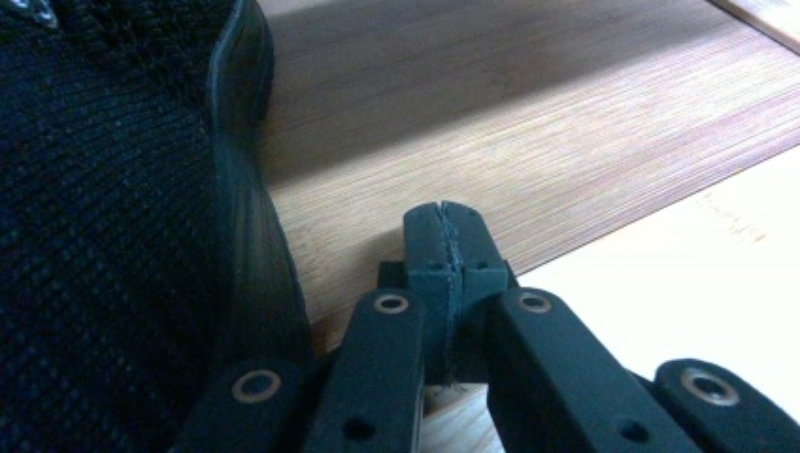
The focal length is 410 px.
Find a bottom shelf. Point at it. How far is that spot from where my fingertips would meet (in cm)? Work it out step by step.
Where the fingertips would meet: pixel (435, 254), depth ≈ 11.4 cm
Bottom shelf: pixel (527, 121), depth ≈ 14.3 cm
Forward = object depth - fingertip depth = 14.3 - 11.4 = 2.9 cm
Right of the fingertips ≈ 3.5 cm
Down from the fingertips ≈ -4.4 cm
Total distance = sqrt(forward^2 + right^2 + down^2) = sqrt(2.9^2 + 3.5^2 + (-4.4)^2) = 6.3 cm
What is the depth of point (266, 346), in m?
0.08
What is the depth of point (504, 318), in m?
0.07
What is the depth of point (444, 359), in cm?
8.1
